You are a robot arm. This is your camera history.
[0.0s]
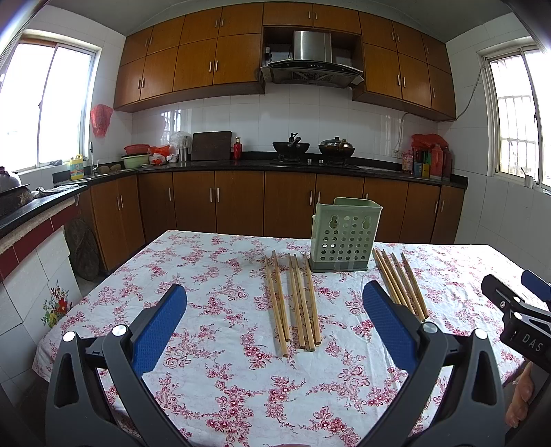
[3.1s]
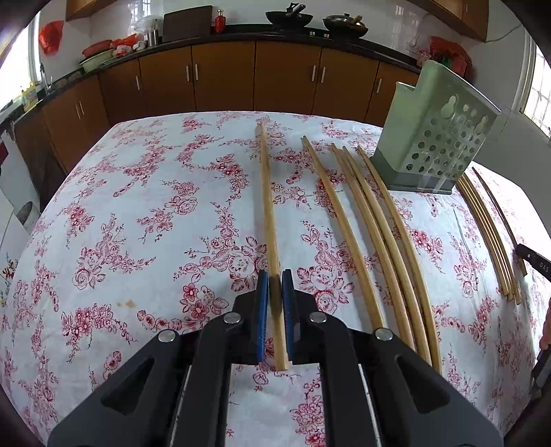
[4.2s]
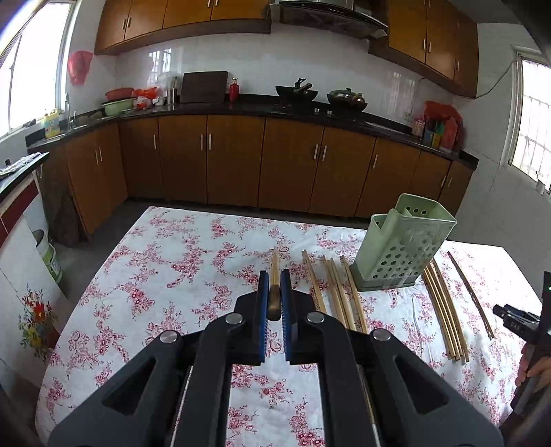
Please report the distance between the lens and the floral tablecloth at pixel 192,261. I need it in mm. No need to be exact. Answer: 301 millimetres
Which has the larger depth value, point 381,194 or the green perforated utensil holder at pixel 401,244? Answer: point 381,194
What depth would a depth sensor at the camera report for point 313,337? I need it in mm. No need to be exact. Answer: 73 millimetres
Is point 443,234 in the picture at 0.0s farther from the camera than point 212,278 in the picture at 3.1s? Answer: yes
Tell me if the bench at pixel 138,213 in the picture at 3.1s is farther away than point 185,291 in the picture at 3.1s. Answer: yes
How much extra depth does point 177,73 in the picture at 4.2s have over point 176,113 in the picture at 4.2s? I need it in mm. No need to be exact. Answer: 252 millimetres
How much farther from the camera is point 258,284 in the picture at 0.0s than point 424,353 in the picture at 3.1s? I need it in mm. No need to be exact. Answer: 272 millimetres
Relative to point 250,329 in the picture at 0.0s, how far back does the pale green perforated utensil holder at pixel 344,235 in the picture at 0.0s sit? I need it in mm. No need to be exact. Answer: 126 millimetres
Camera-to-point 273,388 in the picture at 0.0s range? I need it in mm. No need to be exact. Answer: 174 millimetres
